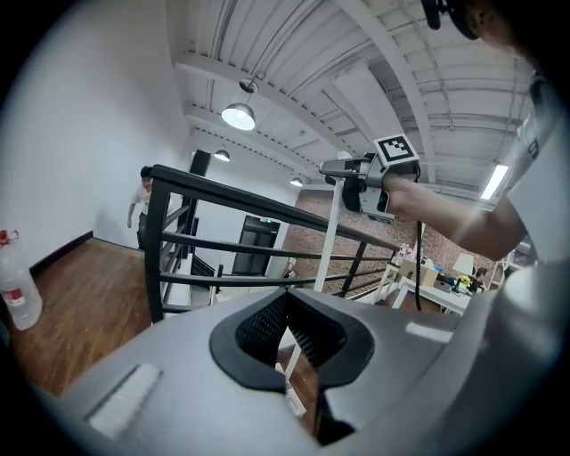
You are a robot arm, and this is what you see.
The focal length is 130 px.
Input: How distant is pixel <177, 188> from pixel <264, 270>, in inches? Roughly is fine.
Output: My estimate is 308 inches.
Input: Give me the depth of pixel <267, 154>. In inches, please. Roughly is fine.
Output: Pixel <267, 154> sits about 214 inches away.
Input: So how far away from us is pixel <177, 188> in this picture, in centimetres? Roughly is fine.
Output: The camera is 38 centimetres from pixel <177, 188>.
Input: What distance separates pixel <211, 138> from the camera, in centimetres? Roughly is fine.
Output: Roughly 437 centimetres.
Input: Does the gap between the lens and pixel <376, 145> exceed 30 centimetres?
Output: No
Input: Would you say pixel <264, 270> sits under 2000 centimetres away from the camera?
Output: Yes
